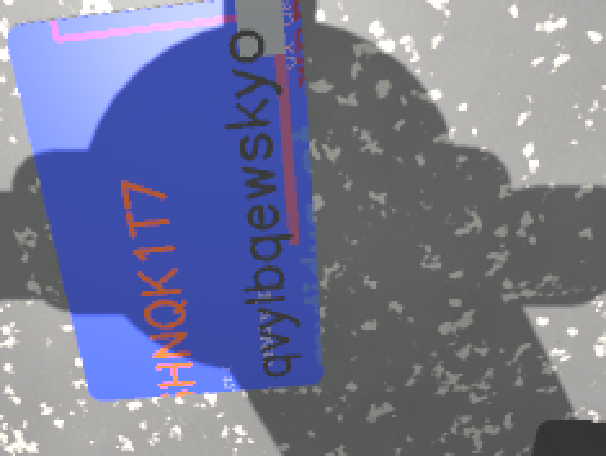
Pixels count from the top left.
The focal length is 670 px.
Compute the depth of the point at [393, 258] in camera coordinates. 14.4 centimetres
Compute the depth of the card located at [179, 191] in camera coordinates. 13.2 centimetres
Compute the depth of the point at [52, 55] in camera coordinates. 11.8 centimetres
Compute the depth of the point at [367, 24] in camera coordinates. 12.3 centimetres
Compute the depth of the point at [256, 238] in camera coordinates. 13.8 centimetres
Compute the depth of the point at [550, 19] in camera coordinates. 12.6 centimetres
